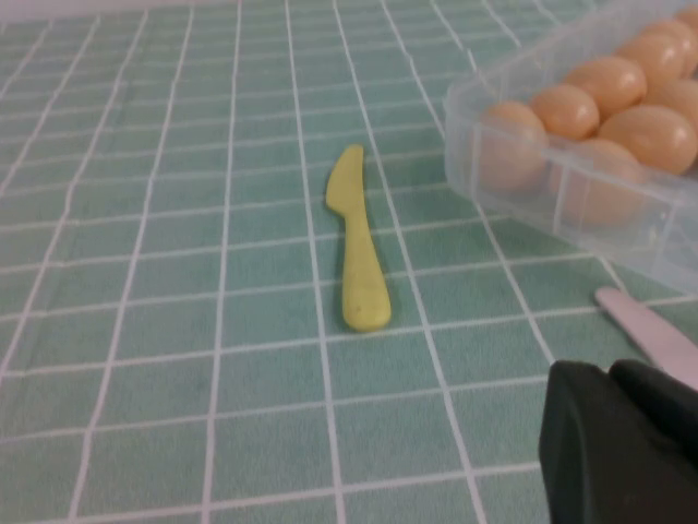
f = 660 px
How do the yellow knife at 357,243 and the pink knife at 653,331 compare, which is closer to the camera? The pink knife
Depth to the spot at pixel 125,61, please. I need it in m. 0.589 m
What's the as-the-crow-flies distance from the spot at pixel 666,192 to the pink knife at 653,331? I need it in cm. 5.9 cm
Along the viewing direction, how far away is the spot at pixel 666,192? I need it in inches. 10.6 in
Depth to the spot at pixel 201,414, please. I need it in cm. 27.1 cm
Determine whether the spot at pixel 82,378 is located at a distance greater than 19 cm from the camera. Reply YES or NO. YES
